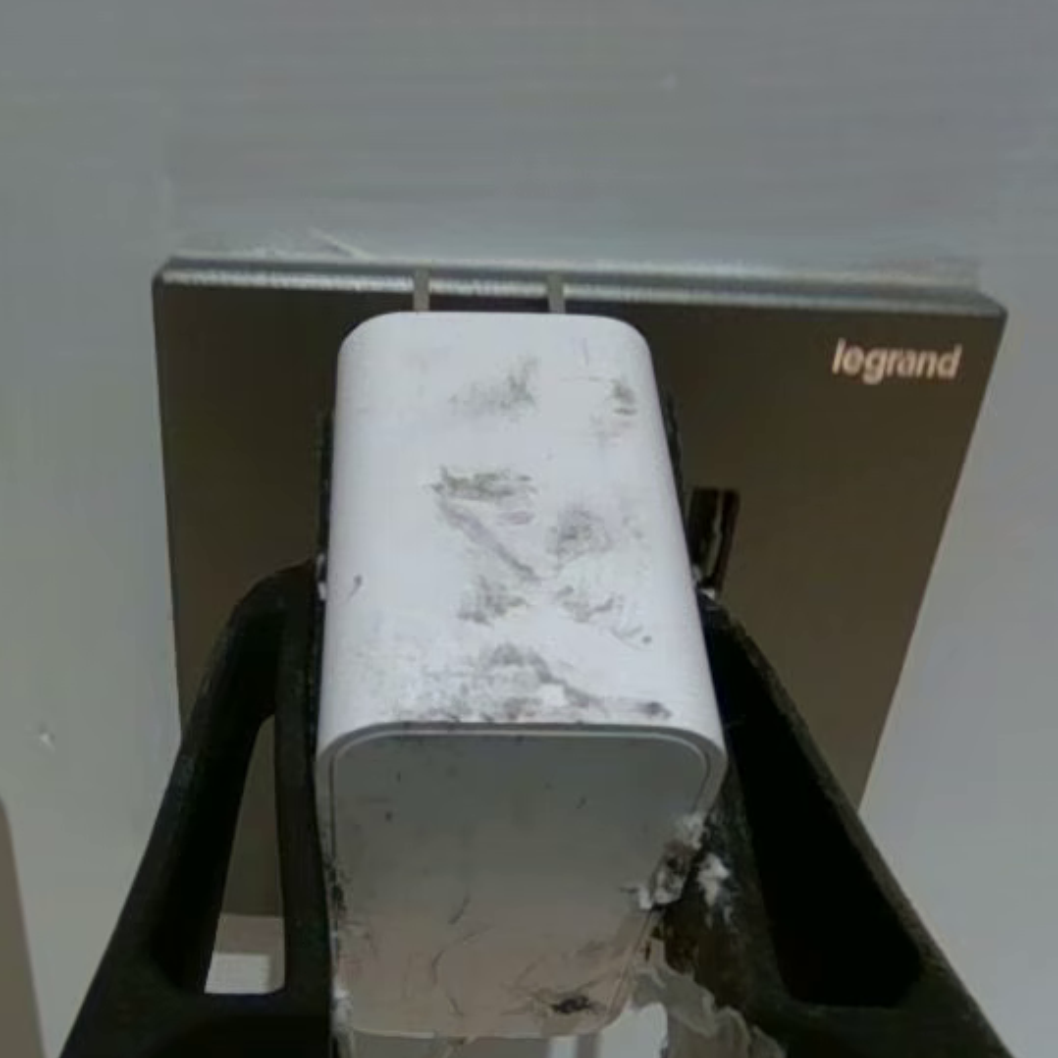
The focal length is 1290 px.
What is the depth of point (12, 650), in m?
0.164
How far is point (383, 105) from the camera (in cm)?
12.9
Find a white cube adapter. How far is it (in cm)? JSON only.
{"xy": [521, 742], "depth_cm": 9.2}
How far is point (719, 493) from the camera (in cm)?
14.1
